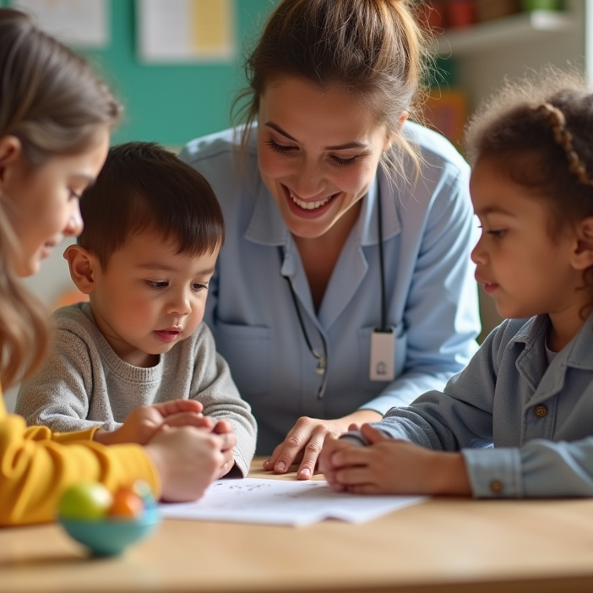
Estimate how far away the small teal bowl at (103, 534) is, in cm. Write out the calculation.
Opposite edges: (61, 525), (159, 513)
Actual size ≈ 7.8 cm
Size in pixels = sqrt((159 - 61)^2 + (525 - 513)^2) = 99 px
Focal length ≈ 1090 px
Depth = focal length * actual size / size in pixels = 1090 * 7.8 / 99 = 85.9 cm
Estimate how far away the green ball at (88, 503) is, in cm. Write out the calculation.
Opposite edges: (58, 501), (112, 501)
Actual size ≈ 4.3 cm
Size in pixels = 112 - 58 = 54 px
Depth = focal length * actual size / size in pixels = 1090 * 4.3 / 54 = 86.8 cm
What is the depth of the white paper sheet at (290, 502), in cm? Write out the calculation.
Opposite edges: (162, 503), (386, 513)
Actual size ≈ 22.3 cm
Size in pixels = sqrt((386 - 162)^2 + (513 - 503)^2) = 224 px
Depth = focal length * actual size / size in pixels = 1090 * 22.3 / 224 = 108.5 cm
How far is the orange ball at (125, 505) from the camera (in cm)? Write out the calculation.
Opposite edges: (109, 507), (144, 507)
Actual size ≈ 2.8 cm
Size in pixels = 144 - 109 = 35 px
Depth = focal length * actual size / size in pixels = 1090 * 2.8 / 35 = 87.2 cm
